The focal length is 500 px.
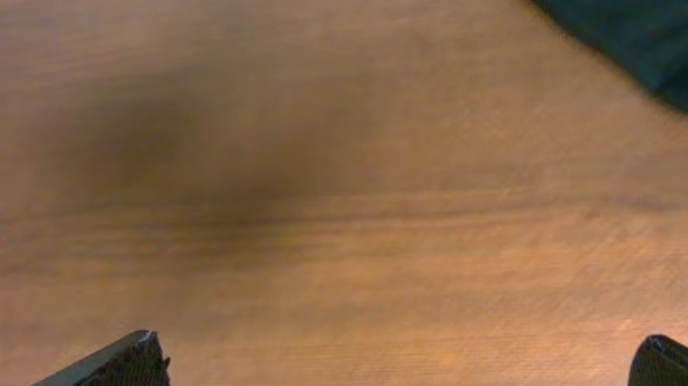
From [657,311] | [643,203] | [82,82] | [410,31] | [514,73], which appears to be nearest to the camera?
[657,311]

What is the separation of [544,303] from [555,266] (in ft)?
0.08

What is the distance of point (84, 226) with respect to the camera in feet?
1.33

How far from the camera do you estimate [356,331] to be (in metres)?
0.32

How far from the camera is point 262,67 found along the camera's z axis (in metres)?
0.42

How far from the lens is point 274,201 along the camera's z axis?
1.223 ft

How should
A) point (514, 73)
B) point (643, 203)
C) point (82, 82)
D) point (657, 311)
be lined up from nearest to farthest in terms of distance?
point (657, 311) < point (643, 203) < point (514, 73) < point (82, 82)

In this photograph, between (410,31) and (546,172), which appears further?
(410,31)

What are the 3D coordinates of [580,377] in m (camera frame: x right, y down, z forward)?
(0.138, 0.108, 0.282)

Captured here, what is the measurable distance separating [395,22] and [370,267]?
20.4 centimetres

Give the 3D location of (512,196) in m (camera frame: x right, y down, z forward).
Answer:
(0.114, 0.003, 0.330)

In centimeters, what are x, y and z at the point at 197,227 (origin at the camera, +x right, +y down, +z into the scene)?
(-10.6, 2.5, 38.0)

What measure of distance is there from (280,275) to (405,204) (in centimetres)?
9.8

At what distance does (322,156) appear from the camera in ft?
1.24

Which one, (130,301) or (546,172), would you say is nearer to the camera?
(546,172)

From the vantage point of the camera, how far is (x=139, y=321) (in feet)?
1.19

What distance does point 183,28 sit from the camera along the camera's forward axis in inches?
18.03

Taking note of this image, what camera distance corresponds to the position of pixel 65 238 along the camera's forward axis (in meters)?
0.40

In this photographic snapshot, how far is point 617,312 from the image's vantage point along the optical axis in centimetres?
28.8

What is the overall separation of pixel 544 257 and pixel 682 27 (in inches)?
7.85

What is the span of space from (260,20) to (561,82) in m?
0.26

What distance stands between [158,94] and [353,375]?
28.1 centimetres
